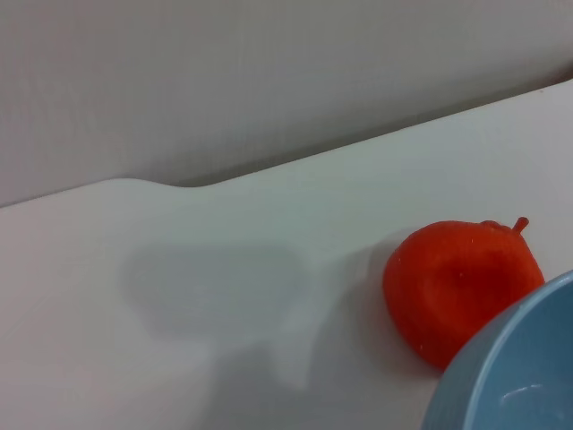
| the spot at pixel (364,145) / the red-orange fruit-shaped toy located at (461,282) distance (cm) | 13 |
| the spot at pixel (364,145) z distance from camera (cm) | 38 |
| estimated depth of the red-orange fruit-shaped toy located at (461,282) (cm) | 28 |
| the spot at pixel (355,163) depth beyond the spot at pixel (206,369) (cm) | 8 |
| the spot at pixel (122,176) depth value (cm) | 34 |
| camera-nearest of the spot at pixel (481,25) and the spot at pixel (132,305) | spot at pixel (132,305) |
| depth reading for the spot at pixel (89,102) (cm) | 28 |
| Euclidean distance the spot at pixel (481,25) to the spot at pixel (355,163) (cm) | 12 |
